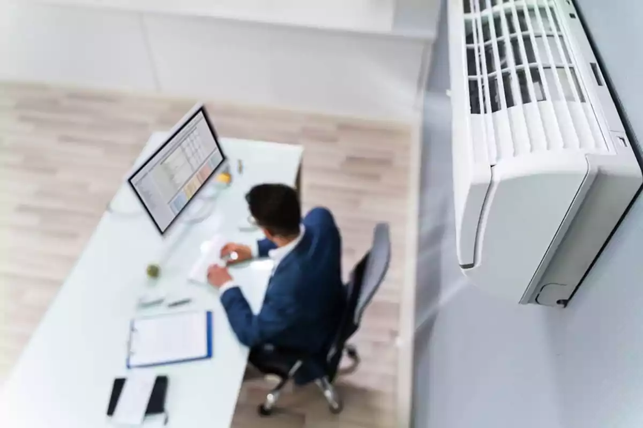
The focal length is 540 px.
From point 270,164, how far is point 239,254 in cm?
50

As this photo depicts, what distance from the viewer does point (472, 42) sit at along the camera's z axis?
1065mm

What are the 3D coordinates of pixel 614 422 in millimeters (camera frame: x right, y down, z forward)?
(364, 260, 668)

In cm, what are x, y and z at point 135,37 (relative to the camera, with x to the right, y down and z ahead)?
(-117, -112, 339)

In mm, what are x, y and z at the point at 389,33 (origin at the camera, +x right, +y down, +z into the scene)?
(392, -1042, 3105)

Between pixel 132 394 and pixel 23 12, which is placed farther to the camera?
pixel 23 12

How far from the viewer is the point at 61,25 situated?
134 inches

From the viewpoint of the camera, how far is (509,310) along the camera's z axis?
110cm

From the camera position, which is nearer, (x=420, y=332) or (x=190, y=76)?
(x=420, y=332)

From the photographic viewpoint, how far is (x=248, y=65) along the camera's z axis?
3432mm

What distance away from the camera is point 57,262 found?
2695mm

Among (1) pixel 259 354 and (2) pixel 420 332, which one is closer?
(1) pixel 259 354

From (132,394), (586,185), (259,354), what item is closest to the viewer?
(586,185)

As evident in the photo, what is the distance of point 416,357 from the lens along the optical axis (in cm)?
218

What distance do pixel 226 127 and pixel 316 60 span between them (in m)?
0.72

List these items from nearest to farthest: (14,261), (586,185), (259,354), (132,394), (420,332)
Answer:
(586,185) < (132,394) < (259,354) < (420,332) < (14,261)

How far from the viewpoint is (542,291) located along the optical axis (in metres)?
0.88

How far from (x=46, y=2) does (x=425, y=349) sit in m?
3.02

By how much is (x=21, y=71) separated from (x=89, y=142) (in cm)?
88

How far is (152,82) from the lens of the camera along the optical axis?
3629 millimetres

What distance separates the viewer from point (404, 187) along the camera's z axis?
313cm

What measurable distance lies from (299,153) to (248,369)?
886mm

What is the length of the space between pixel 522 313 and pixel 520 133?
407 mm
